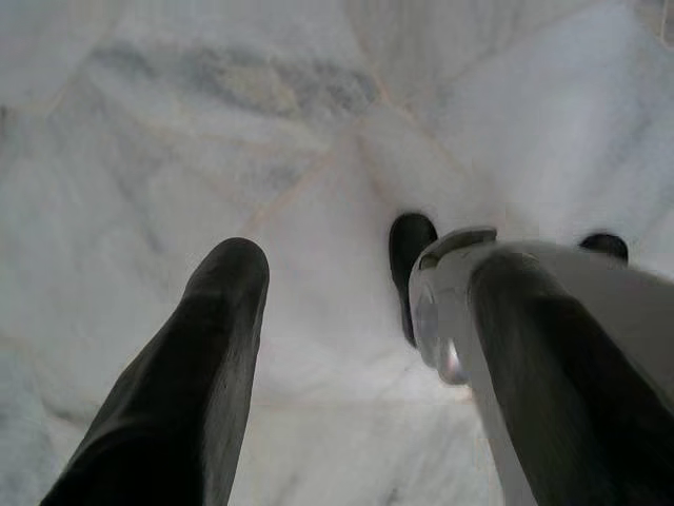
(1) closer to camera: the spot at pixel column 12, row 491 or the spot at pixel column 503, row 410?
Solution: spot at pixel column 503, row 410
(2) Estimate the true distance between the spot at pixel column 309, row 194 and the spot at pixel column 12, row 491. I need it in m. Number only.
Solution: 0.661
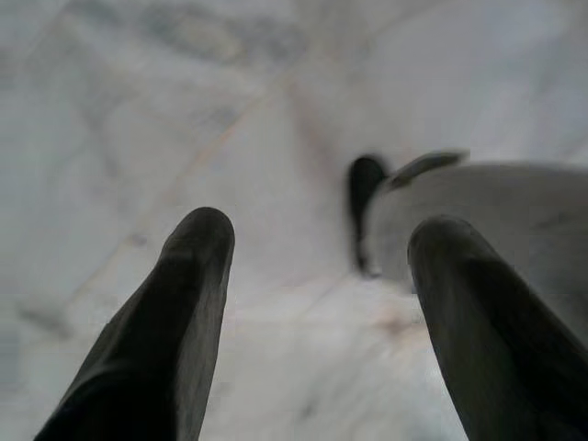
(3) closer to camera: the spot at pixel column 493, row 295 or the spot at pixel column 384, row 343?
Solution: spot at pixel column 493, row 295
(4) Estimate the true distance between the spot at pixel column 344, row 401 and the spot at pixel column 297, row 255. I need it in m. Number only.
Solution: 0.271
